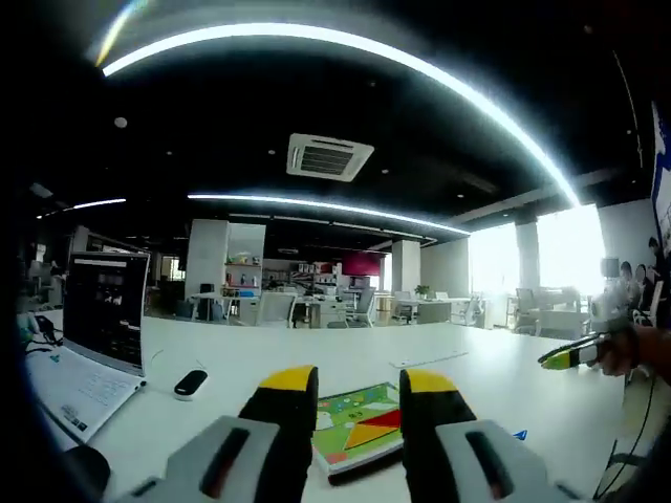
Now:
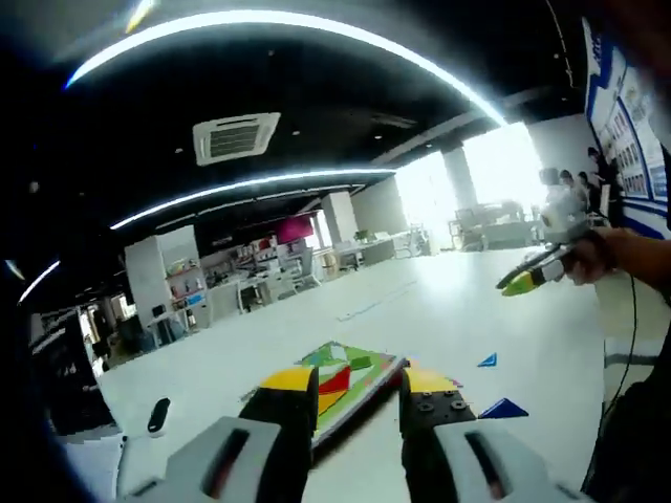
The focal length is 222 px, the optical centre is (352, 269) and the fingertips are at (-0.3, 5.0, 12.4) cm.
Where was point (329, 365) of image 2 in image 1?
[383, 403]
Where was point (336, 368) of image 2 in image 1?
[389, 407]
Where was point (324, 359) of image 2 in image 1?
[379, 397]
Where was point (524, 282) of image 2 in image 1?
[562, 359]
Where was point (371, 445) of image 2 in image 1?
[395, 483]
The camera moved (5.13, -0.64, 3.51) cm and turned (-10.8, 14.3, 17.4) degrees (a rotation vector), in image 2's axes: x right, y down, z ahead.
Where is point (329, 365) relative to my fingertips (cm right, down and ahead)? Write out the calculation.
Match in image 1: (383, 403)
Lens distortion: too large to triangulate
Depth by eye ≈ 33.9 cm
Right of the camera ≈ -3.8 cm
Down from the camera ≈ 15.7 cm
From the fingertips = (right, down, depth) − fingertips = (-3.8, 15.7, 33.9) − (-0.3, 5.0, 12.4) = (-3.5, 10.7, 21.5) cm
Would the fingertips close on that exact spot? no
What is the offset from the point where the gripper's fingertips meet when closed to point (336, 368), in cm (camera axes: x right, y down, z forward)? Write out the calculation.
Match in image 1: (389, 407)
Lens distortion: too large to triangulate
Depth by eye ≈ 32.5 cm
Right of the camera ≈ -2.6 cm
Down from the camera ≈ 15.6 cm
From the fingertips = (right, down, depth) − fingertips = (-2.6, 15.6, 32.5) − (-0.3, 5.0, 12.4) = (-2.3, 10.6, 20.1) cm
Would the fingertips close on that exact spot? no
